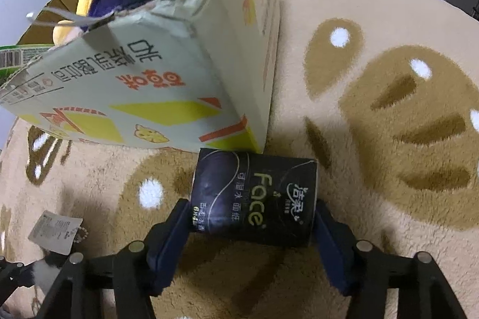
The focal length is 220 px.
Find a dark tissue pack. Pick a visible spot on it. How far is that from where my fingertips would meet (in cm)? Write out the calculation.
Where the fingertips would meet: pixel (252, 207), depth ≈ 12.9 cm
Dark tissue pack: pixel (248, 196), depth ≈ 10.7 cm
Ahead = object depth − fingertip depth = 10.7 − 12.9 = -2.2 cm
Right of the fingertips ≈ -0.2 cm
Down from the fingertips ≈ -1.2 cm
Distance = √(ahead² + right² + down²) = √((-2.2)² + (-0.2)² + (-1.2)²) = 2.5 cm
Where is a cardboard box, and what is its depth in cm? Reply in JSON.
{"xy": [178, 70], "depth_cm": 5.8}
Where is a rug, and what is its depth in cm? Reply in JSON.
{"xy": [412, 106], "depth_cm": 12.6}
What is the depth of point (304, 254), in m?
0.11
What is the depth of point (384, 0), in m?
0.18
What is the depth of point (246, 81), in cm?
8.2
